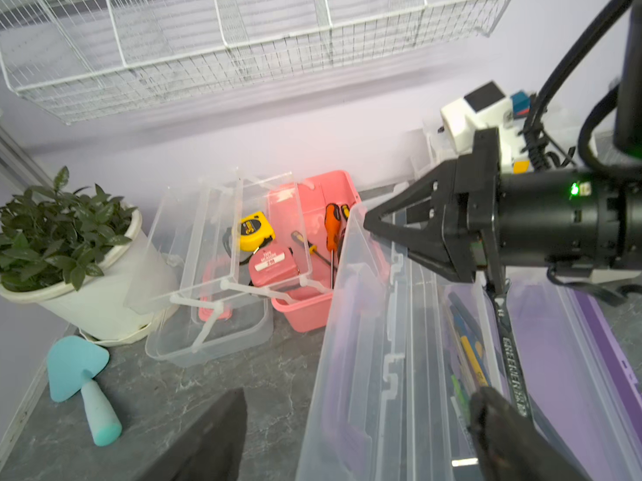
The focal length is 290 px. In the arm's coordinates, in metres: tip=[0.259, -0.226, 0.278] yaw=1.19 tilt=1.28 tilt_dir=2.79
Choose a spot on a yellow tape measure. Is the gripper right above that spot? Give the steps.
Yellow tape measure: at (254, 226)
Spot straight below the gripper: below the image
Offset right in the image ≈ -0.164 m
Offset up in the image ≈ 0.295 m
Image right, in the arm's axes = (cos(yaw), sin(yaw)) = (cos(1.19), sin(1.19)) = (0.372, 0.928)
Image up, in the arm's axes = (-sin(yaw), cos(yaw)) = (-0.928, 0.372)
Move = offset right × image right + offset up × image up = -0.164 × (0.372, 0.928) + 0.295 × (-0.928, 0.372) = (-0.335, -0.042) m
New position = tip + move = (0.259, -0.226) + (-0.335, -0.042) = (-0.076, -0.268) m
Distance to move = √((-0.335)² + (-0.042)²) = 0.338 m
Lined up (within 0.02 m)? 0.338 ≥ 0.02, so no
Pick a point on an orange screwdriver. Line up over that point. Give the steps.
Orange screwdriver: at (331, 226)
Spot straight below the gripper: below the image
Offset right in the image ≈ -0.064 m
Offset up in the image ≈ 0.363 m
Image right, in the arm's axes = (cos(yaw), sin(yaw)) = (cos(1.19), sin(1.19)) = (0.372, 0.928)
Image up, in the arm's axes = (-sin(yaw), cos(yaw)) = (-0.928, 0.372)
Move = offset right × image right + offset up × image up = -0.064 × (0.372, 0.928) + 0.363 × (-0.928, 0.372) = (-0.361, 0.076) m
New position = tip + move = (0.259, -0.226) + (-0.361, 0.076) = (-0.102, -0.150) m
Distance to move = √((-0.361)² + 0.076²) = 0.369 m
Lined up before moving (within 0.02 m)? 0.369 ≥ 0.02, so no
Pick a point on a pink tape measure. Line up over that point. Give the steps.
Pink tape measure: at (271, 268)
Spot straight below the gripper: below the image
Offset right in the image ≈ -0.125 m
Offset up in the image ≈ 0.217 m
Image right, in the arm's axes = (cos(yaw), sin(yaw)) = (cos(1.19), sin(1.19)) = (0.372, 0.928)
Image up, in the arm's axes = (-sin(yaw), cos(yaw)) = (-0.928, 0.372)
Move = offset right × image right + offset up × image up = -0.125 × (0.372, 0.928) + 0.217 × (-0.928, 0.372) = (-0.248, -0.035) m
New position = tip + move = (0.259, -0.226) + (-0.248, -0.035) = (0.011, -0.261) m
Distance to move = √((-0.248)² + (-0.035)²) = 0.250 m
Lined up before moving (within 0.02 m)? 0.250 ≥ 0.02, so no
